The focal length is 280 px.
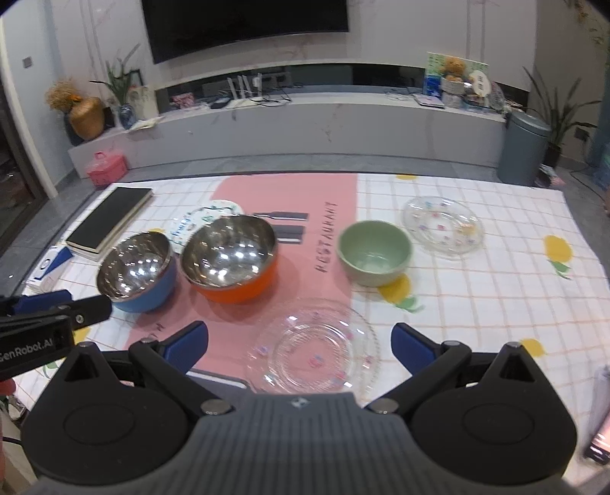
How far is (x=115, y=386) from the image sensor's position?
2.17 inches

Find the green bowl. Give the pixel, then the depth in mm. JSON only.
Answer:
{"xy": [374, 251], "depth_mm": 385}

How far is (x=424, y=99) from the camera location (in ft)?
4.266

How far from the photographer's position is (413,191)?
1.676ft

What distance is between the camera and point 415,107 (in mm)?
1225

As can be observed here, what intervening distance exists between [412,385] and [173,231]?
48.8cm

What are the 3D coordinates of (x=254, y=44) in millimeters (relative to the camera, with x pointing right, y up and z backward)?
(-262, 1215, -1294)

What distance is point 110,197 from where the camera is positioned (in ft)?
1.888

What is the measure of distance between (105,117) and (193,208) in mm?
2044

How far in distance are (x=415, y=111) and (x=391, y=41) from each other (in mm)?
449

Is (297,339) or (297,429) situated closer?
(297,429)

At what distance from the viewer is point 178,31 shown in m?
1.156

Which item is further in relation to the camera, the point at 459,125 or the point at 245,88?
the point at 245,88

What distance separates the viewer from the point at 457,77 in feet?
3.784

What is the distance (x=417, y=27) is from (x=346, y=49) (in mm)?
433

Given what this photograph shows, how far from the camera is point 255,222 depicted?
0.376 meters

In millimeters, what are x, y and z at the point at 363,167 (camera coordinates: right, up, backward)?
(319, 455, -1388)

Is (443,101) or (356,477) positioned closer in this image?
(356,477)
